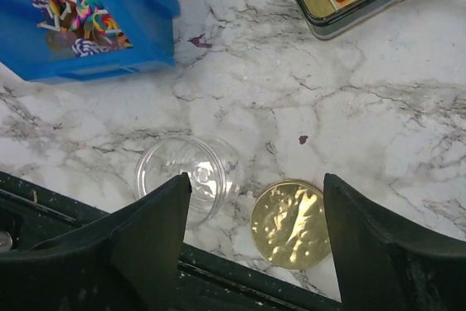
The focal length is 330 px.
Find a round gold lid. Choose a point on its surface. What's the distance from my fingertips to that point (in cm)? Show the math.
Where the fingertips would meet: at (255, 182), depth ≈ 14.9 cm
Round gold lid: at (290, 225), depth ≈ 30.5 cm
Forward = object depth - fingertip depth = 30.5 - 14.9 = 15.6 cm
Right of the fingertips ≈ 2.7 cm
Down from the fingertips ≈ 6.0 cm
Total distance = sqrt(forward^2 + right^2 + down^2) = sqrt(15.6^2 + 2.7^2 + 6.0^2) = 16.9 cm
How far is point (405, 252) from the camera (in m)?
0.06
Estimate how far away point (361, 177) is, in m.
0.30
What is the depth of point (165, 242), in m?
0.11
